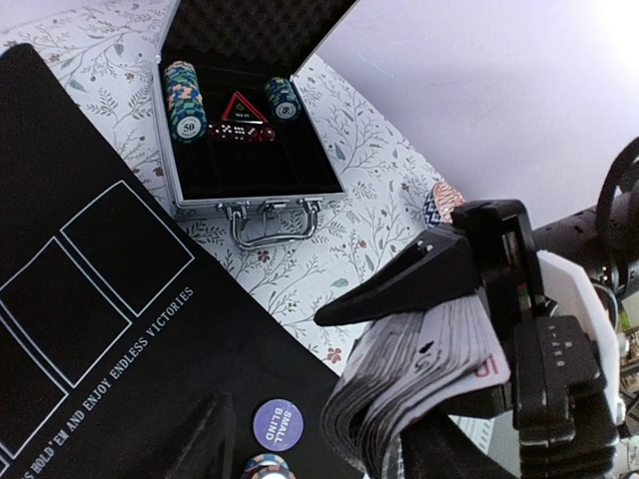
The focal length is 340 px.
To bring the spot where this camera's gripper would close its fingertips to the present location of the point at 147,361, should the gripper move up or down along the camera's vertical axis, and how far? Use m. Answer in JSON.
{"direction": "down", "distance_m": 0.045}

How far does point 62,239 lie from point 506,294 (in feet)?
0.981

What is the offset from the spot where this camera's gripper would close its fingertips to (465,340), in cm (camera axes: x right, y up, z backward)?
(4.7, 1.8, -0.4)

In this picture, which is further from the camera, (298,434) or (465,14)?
(465,14)

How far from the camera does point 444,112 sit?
63.0 cm

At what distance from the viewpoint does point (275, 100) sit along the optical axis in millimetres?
419

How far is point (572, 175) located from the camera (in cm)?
57.0

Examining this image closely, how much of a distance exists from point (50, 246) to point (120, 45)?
30.5 centimetres

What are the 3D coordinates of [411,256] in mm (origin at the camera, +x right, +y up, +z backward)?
(48, -11, -167)

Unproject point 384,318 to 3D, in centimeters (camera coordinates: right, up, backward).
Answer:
(2.9, -3.5, -13.8)

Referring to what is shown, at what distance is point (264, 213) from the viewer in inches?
13.68

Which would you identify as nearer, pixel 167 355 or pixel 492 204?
pixel 492 204

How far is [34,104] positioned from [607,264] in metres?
0.466

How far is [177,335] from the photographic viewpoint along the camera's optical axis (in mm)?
248

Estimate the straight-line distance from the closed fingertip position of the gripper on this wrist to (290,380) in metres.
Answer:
0.205

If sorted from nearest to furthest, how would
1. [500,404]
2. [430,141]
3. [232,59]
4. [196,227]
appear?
[500,404], [196,227], [232,59], [430,141]

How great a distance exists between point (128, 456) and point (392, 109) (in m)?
0.717

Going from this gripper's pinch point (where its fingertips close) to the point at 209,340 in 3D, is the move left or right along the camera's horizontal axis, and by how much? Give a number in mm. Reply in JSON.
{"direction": "left", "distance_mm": 88}

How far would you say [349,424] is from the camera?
9.1cm

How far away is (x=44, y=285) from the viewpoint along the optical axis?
201 millimetres

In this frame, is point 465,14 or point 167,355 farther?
point 465,14

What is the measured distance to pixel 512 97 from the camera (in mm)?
547

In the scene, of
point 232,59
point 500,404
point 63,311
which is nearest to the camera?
point 500,404

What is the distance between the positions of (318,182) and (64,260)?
0.284m

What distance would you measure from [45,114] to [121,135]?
8.8 cm

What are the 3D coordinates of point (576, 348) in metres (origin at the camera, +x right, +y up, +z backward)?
(0.065, -0.028, -0.065)

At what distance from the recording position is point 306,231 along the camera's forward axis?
1.231 feet
